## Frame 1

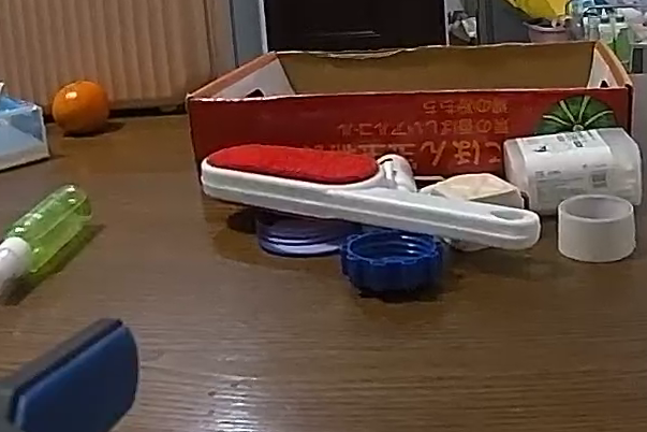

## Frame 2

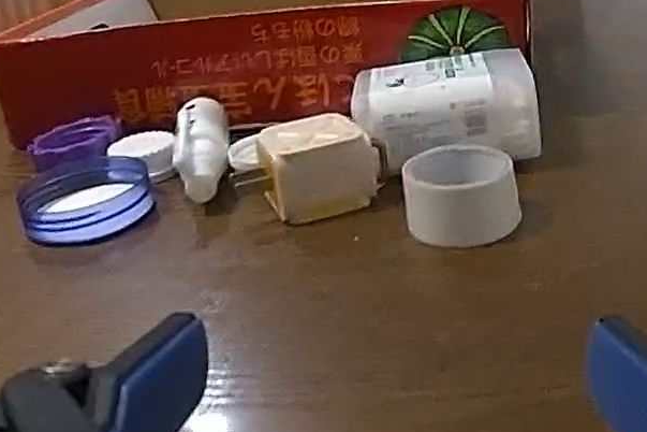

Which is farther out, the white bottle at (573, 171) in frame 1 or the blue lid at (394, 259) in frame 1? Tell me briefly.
Probably the white bottle.

